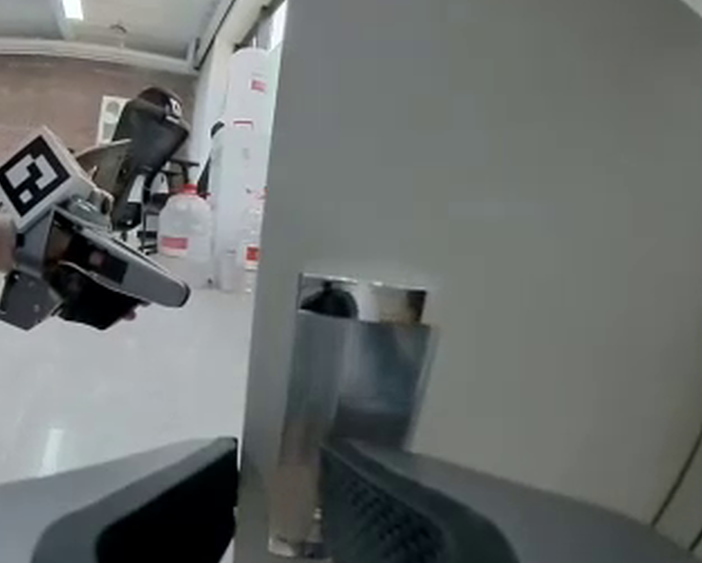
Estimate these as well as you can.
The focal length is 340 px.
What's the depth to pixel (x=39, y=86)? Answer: Approx. 2929 mm
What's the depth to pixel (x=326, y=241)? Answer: Approx. 107 mm
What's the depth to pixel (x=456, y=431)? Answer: Approx. 116 mm
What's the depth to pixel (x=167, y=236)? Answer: Approx. 1432 mm
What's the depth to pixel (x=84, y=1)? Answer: Approx. 2389 mm
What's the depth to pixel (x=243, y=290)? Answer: Approx. 1476 mm
